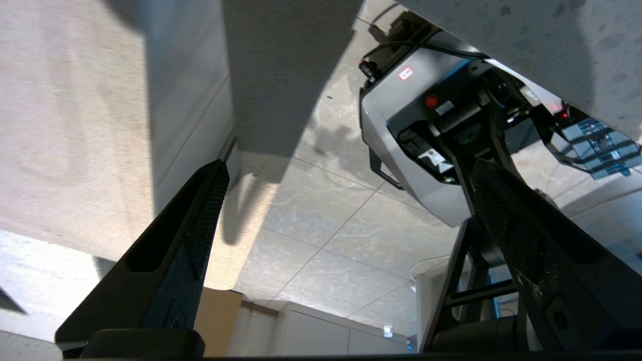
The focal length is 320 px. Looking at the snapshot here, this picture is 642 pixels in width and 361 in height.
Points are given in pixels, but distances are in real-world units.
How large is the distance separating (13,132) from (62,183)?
1.20 inches

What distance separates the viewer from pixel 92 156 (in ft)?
0.407

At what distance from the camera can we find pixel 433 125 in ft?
2.259

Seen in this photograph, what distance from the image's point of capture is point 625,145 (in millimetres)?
626

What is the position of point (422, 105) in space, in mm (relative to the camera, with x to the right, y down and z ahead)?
(209, -161, 668)

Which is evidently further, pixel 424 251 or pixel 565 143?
pixel 424 251

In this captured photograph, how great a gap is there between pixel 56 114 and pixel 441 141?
0.692 m

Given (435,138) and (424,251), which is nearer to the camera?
(435,138)

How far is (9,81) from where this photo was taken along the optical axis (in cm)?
10.0

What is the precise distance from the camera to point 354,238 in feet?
4.314

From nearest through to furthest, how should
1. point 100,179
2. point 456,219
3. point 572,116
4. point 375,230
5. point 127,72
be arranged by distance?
point 127,72
point 100,179
point 572,116
point 456,219
point 375,230

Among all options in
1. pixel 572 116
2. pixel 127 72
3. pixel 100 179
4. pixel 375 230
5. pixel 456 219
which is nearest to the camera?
pixel 127 72

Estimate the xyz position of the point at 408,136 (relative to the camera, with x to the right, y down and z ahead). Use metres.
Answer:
(0.188, -0.101, 0.704)

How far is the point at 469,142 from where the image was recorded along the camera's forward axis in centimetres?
69.0

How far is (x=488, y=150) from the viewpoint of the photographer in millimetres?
664

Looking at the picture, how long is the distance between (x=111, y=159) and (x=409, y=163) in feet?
2.220

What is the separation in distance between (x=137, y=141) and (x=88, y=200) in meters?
0.063

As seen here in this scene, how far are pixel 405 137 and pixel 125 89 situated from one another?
2.158 feet

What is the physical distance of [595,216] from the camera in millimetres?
1061

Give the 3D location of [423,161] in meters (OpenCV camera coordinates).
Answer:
(0.233, -0.050, 0.742)

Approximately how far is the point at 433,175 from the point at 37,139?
2.417ft

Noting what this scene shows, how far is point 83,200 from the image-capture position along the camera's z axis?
15.2 centimetres

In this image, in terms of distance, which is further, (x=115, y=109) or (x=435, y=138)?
(x=435, y=138)
